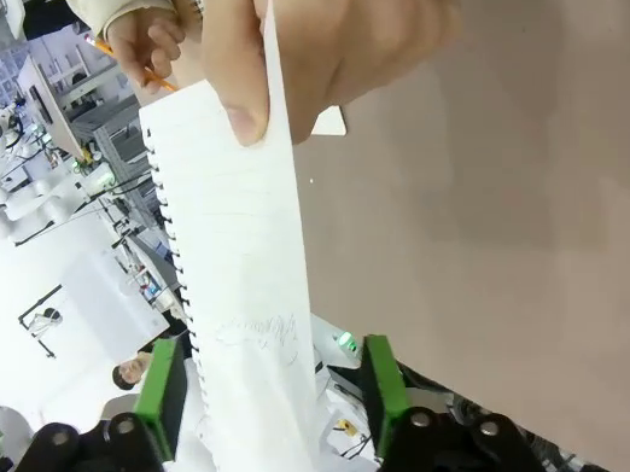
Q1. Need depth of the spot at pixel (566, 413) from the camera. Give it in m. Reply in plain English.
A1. From where the picture was taken, the spot at pixel (566, 413) is about 0.322 meters away.

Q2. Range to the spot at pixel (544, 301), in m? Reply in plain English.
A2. From the lens, the spot at pixel (544, 301) is about 0.279 meters away.

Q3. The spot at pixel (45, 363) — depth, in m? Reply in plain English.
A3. The spot at pixel (45, 363) is at a depth of 2.250 meters.

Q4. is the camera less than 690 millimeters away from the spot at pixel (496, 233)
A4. yes

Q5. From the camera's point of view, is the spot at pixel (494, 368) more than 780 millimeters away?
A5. no

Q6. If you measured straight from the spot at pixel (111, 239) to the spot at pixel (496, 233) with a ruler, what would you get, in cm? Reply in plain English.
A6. The 3D distance between the spot at pixel (111, 239) and the spot at pixel (496, 233) comes to 250.3 centimeters.

